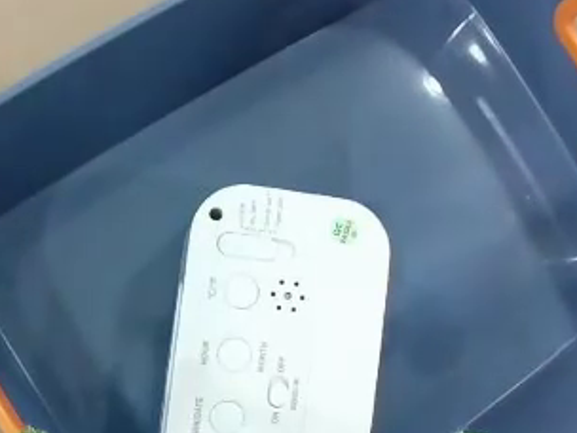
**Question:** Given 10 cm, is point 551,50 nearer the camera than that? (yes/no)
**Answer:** no

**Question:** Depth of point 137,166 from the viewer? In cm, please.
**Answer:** 27.9 cm

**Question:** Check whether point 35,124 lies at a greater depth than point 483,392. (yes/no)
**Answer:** no

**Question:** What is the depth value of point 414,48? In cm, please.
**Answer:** 31.1 cm

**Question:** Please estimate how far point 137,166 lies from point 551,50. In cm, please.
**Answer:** 18.9 cm

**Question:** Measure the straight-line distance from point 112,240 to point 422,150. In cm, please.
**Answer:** 14.0 cm

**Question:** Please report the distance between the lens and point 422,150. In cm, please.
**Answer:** 30.4 cm

